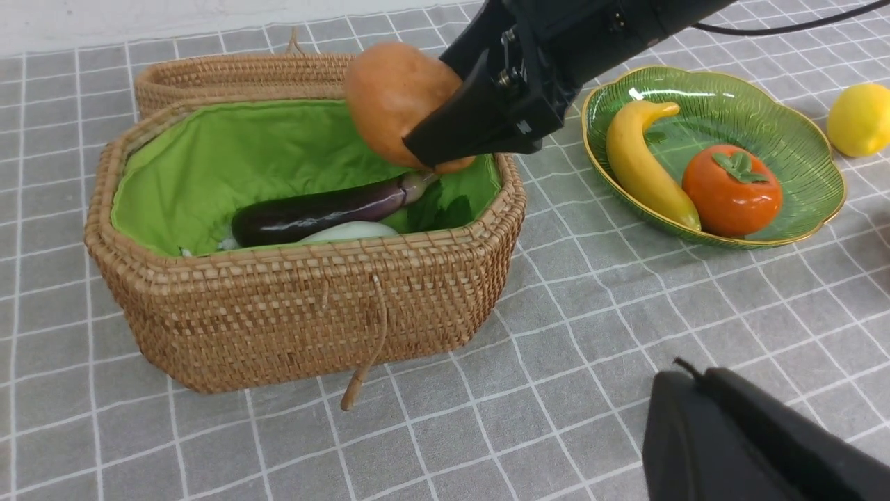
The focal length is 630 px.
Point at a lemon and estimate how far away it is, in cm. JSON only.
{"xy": [859, 118], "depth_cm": 67.8}
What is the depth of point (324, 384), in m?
0.458
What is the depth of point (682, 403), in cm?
10.1
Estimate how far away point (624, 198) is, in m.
0.583
